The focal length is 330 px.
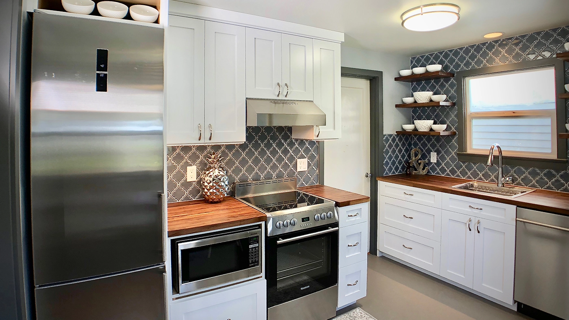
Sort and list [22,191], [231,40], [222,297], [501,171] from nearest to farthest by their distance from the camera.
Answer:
1. [22,191]
2. [222,297]
3. [231,40]
4. [501,171]

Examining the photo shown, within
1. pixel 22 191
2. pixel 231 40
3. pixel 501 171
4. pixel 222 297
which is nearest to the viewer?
pixel 22 191

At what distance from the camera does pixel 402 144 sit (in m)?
3.92

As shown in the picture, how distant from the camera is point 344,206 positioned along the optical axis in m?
2.54

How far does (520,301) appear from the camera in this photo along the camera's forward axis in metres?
2.55

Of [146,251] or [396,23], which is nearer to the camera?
[146,251]

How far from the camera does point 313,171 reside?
3.21 metres

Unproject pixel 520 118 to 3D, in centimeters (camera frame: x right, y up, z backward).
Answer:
(226, 40, -312)

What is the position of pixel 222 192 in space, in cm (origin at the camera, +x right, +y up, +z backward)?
(-47, -24, -246)

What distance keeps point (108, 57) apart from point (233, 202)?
133cm

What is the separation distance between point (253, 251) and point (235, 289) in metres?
0.26

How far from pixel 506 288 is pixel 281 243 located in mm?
1913

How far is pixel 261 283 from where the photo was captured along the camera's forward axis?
2156mm

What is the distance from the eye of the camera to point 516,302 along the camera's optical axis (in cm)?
263

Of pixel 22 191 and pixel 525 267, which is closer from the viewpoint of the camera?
pixel 22 191

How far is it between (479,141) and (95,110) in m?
3.51

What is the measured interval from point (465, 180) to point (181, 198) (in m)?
2.83

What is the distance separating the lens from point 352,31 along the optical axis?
2.90m

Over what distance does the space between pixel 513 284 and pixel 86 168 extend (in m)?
3.09

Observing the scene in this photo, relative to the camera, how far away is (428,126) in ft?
11.7

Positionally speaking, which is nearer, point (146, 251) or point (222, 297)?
point (146, 251)

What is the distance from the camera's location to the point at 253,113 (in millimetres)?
2350

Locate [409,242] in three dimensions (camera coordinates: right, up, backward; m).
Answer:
(1.30, -0.86, -3.38)
